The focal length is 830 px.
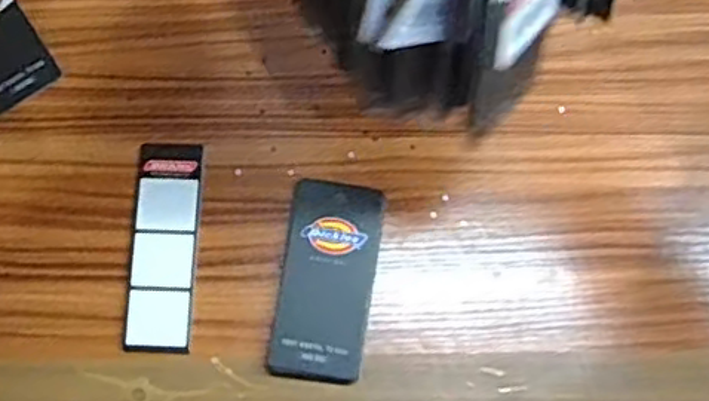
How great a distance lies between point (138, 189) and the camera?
487 mm

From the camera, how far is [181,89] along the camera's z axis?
51.3cm

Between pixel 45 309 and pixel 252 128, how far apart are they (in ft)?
0.525

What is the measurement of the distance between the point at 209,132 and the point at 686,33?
30.0 cm

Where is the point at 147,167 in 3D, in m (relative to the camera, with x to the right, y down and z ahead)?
(-0.123, -0.020, 0.491)

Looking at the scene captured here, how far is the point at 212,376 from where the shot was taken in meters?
0.466

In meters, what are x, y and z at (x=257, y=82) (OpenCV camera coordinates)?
(-0.060, -0.073, 0.514)

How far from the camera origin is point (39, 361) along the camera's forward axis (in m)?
0.461

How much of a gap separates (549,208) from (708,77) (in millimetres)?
132

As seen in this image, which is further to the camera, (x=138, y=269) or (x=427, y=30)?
(x=138, y=269)

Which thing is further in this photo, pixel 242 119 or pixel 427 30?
pixel 242 119

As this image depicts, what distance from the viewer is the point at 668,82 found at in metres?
0.516

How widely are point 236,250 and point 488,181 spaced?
0.154 meters

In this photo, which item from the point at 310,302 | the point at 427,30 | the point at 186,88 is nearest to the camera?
the point at 427,30

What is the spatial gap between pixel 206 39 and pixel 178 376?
20.8 centimetres

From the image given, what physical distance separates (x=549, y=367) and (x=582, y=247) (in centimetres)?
7.2

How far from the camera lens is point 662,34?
20.60 inches

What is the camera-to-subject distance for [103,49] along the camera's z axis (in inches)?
20.51

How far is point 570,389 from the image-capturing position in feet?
1.540

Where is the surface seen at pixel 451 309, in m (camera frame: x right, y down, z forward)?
(0.056, 0.063, 0.483)

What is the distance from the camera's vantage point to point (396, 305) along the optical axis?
1.583ft

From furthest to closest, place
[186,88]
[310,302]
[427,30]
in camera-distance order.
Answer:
[186,88], [310,302], [427,30]

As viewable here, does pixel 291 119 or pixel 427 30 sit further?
pixel 291 119
